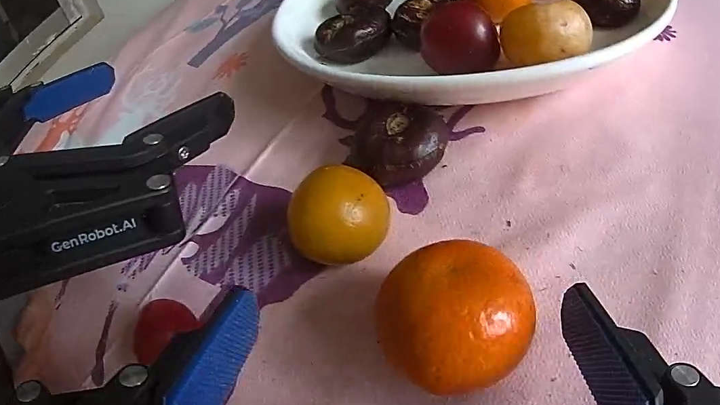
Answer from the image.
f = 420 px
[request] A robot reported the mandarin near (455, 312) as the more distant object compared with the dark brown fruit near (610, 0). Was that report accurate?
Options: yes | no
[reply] no
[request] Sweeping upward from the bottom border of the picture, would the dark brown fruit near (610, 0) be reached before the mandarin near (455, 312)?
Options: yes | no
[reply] no
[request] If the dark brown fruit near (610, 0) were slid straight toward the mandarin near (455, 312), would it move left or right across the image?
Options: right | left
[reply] left
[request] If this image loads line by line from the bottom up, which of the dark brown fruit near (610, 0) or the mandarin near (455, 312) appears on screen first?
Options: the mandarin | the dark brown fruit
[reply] the mandarin
